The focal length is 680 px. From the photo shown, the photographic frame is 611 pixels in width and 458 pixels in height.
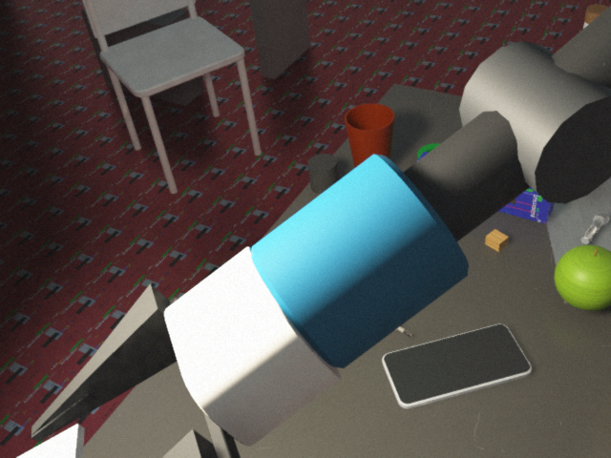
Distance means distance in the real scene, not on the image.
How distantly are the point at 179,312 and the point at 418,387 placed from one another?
1.691 feet

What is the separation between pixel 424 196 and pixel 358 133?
0.718 metres

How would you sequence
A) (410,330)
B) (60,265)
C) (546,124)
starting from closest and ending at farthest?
(546,124) → (410,330) → (60,265)

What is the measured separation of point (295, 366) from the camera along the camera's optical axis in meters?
0.291

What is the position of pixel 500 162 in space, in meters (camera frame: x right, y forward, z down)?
(0.086, 0.302, -0.029)

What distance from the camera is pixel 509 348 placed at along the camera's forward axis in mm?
809

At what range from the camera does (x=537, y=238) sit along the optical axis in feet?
3.118

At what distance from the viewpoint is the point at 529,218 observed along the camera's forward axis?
0.974m

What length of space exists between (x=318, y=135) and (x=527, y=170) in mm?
2574

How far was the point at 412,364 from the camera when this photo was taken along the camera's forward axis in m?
0.808

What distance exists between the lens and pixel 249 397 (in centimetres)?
29.1

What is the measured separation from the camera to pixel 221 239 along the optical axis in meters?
2.433

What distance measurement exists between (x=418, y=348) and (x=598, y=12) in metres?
0.518

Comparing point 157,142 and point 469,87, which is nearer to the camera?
point 469,87

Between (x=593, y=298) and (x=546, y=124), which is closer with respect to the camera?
(x=546, y=124)

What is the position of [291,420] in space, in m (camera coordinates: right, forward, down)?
(-0.016, 0.779, 0.218)

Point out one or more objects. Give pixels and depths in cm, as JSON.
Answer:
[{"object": "cylinder", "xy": [323, 172], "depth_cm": 104.2}, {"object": "phone", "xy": [454, 365], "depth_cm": 79.9}, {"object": "cup", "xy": [369, 138], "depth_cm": 101.2}, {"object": "bolt", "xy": [595, 226], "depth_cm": 93.0}]

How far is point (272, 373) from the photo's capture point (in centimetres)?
28.9
